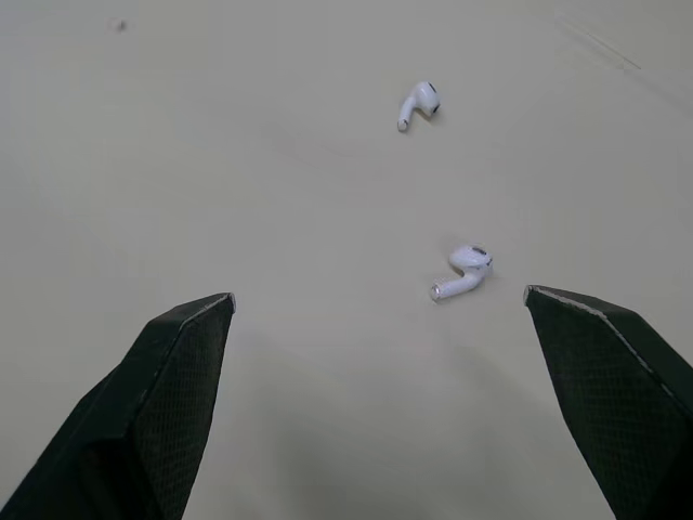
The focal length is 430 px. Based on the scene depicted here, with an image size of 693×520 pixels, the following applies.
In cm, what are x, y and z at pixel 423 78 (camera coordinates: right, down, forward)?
(4.1, -9.8, 22.6)

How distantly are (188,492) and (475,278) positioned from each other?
0.13m

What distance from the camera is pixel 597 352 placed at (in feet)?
0.24

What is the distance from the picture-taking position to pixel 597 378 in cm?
7.4

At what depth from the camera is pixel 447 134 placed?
211 millimetres

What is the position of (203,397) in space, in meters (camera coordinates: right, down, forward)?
(-0.027, 0.025, 0.079)

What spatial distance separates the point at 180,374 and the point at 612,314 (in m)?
0.08

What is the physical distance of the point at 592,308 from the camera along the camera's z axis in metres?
0.08

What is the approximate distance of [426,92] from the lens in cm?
21.5

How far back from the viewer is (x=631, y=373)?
0.215ft

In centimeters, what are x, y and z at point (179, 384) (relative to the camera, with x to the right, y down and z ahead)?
(-2.8, 2.0, 6.9)

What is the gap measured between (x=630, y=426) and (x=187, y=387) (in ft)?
0.24

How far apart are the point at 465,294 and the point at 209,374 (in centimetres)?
11.5

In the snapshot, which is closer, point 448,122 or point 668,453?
point 668,453

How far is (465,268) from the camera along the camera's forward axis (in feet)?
0.58

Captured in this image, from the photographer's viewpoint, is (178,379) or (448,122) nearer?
(178,379)

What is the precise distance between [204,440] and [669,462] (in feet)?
0.25

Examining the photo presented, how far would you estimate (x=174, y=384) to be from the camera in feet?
0.22

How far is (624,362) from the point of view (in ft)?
0.22

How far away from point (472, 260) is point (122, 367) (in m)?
0.14
